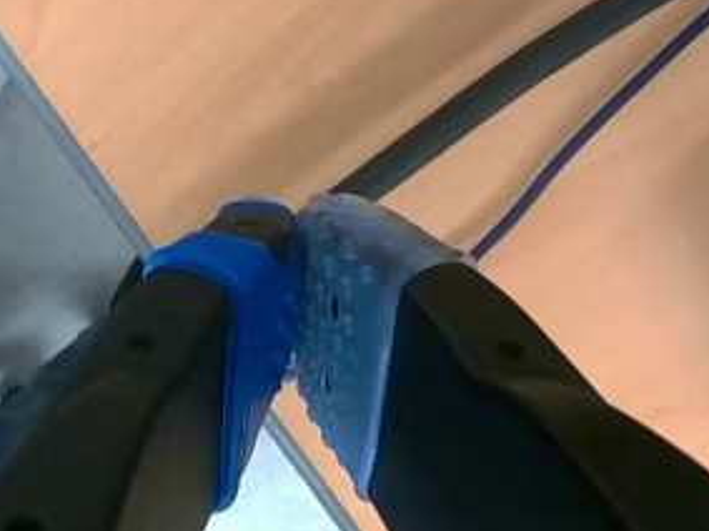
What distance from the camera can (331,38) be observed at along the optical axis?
0.367 metres

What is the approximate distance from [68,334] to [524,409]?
3.962 ft

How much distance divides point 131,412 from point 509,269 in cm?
34.5

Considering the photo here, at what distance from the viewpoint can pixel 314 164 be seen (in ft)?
1.266

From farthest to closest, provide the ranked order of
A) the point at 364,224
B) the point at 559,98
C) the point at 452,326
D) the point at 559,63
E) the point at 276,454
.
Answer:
the point at 276,454 > the point at 559,98 > the point at 559,63 > the point at 364,224 > the point at 452,326

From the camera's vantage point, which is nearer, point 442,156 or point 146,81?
point 146,81

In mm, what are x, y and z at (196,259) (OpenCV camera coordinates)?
(-17, -1, 107)

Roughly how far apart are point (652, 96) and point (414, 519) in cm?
31.9

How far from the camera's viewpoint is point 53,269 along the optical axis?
118.9cm

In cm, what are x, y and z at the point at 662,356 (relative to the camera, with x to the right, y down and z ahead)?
(12.8, 3.8, 44.2)

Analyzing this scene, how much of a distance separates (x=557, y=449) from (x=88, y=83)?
315mm

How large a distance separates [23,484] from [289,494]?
1.332 meters

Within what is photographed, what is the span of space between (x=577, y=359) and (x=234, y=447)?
34.1cm

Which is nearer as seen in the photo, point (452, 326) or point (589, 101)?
point (452, 326)

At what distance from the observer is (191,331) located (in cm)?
9.4

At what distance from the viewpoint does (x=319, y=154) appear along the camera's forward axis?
38.5 centimetres

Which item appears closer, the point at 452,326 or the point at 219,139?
the point at 452,326

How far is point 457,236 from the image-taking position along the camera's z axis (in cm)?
40.6

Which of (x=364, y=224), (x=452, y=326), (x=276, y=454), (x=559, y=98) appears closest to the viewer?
(x=452, y=326)

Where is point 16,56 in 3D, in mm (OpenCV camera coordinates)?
(-127, -79, 354)

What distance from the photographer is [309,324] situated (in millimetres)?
131

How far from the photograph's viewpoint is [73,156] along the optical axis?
37.3cm

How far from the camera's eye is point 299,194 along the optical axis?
0.388 meters
